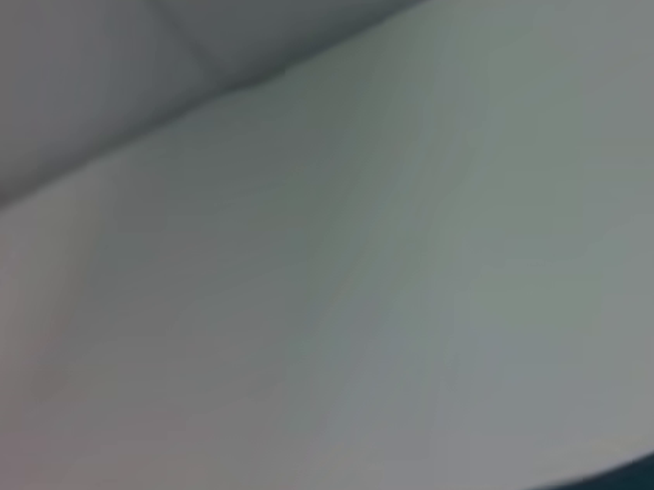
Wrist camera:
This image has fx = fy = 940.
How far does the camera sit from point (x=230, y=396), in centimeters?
58.3
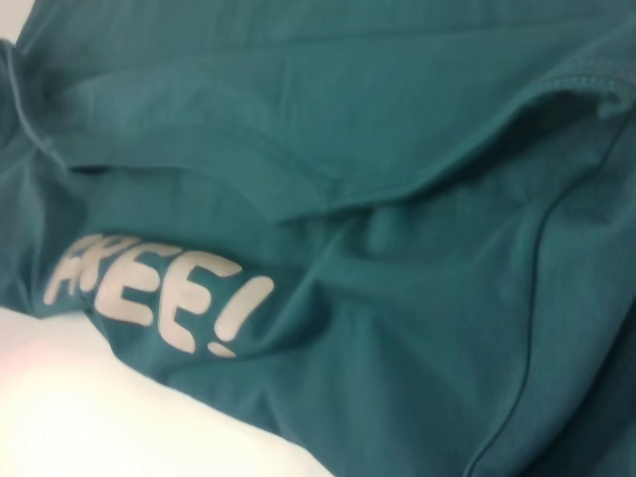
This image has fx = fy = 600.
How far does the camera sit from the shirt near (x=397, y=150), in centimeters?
27.4
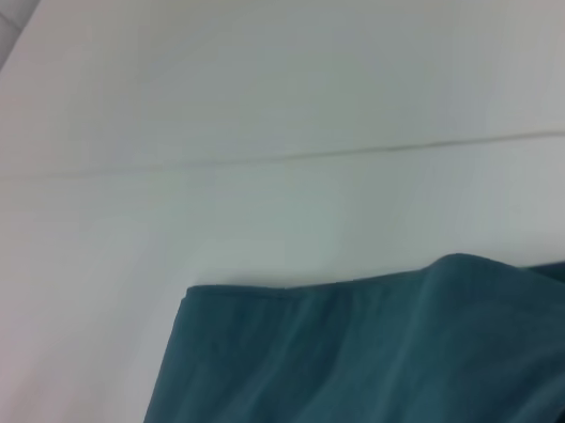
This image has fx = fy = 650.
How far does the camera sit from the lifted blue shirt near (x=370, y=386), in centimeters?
32.1
